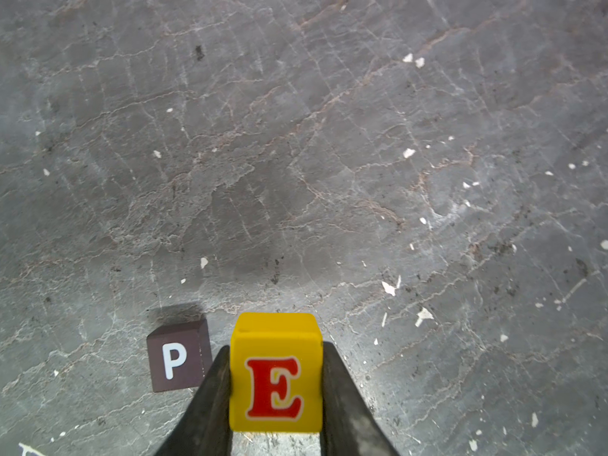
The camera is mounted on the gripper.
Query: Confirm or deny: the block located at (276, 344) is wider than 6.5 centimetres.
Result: No.
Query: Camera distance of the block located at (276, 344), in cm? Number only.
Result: 7.7
